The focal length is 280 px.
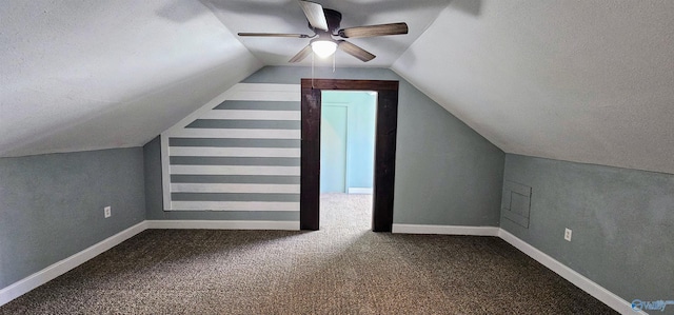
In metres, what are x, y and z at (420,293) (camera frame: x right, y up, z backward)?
(0.66, -1.07, -2.22)

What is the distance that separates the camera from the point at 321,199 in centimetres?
523

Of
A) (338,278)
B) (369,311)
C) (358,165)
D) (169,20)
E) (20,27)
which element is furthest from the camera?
(358,165)

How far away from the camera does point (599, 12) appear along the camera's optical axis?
3.63ft

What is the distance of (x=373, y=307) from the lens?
2043 millimetres

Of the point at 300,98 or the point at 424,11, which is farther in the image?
the point at 300,98

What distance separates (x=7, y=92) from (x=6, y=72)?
19cm

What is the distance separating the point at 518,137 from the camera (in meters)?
2.67

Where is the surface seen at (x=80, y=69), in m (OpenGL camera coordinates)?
(-1.37, 0.47, -1.50)

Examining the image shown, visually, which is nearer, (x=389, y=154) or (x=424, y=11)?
(x=424, y=11)

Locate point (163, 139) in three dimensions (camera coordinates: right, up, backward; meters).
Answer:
(-2.07, 0.21, -3.37)

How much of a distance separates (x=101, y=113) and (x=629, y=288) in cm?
402

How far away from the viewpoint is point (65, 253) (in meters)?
2.44

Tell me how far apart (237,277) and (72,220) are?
1577 millimetres

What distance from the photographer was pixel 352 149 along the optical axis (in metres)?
5.83

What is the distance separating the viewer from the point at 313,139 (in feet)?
11.2

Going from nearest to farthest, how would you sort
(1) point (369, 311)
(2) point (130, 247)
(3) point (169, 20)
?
(3) point (169, 20)
(1) point (369, 311)
(2) point (130, 247)

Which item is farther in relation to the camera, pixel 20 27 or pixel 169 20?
pixel 169 20

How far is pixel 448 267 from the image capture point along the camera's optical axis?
2658 millimetres

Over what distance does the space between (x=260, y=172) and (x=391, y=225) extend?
1758 millimetres

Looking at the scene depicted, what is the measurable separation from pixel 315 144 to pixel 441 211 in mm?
1772

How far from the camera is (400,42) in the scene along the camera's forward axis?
235 centimetres

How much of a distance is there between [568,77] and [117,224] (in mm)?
4104
